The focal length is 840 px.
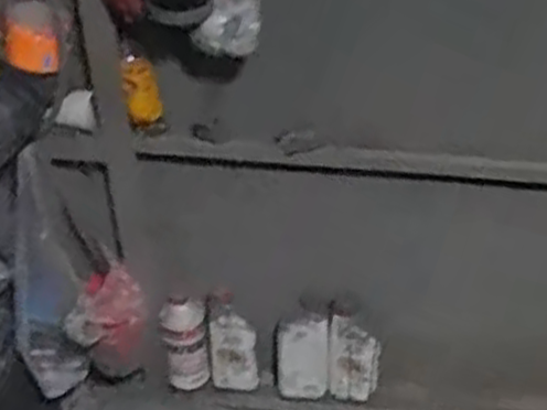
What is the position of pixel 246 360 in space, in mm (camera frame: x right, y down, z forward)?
(-49, 287, 1555)

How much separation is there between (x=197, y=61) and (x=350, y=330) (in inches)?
21.74

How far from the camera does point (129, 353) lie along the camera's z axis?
5.121 feet

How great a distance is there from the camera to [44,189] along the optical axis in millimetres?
1360

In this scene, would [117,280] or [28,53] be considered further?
[117,280]

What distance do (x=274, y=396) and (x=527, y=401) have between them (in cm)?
48.8

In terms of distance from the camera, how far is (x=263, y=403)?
159.6cm

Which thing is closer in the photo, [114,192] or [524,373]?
[114,192]

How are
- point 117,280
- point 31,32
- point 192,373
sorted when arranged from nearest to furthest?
1. point 31,32
2. point 117,280
3. point 192,373

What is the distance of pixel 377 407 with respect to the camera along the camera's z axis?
1.644 m

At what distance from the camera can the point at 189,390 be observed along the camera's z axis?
1.567 metres

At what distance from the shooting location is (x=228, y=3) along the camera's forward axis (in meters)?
1.096

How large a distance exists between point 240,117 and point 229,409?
0.552 metres

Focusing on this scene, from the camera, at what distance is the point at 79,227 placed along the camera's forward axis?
1408 mm

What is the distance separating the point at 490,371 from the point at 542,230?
11.76 inches

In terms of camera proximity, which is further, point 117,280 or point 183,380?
point 183,380

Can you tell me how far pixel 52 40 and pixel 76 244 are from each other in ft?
1.189

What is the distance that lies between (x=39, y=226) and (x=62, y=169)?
0.103m

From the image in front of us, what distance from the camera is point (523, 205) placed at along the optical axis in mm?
1483

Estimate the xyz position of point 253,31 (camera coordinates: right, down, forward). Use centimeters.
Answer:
(-2.7, -23.4, 113.7)

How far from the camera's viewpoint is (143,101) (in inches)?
50.98

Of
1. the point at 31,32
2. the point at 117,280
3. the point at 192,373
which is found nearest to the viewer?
the point at 31,32

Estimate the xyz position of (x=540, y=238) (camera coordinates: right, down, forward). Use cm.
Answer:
(50.9, 6.4, 156.3)
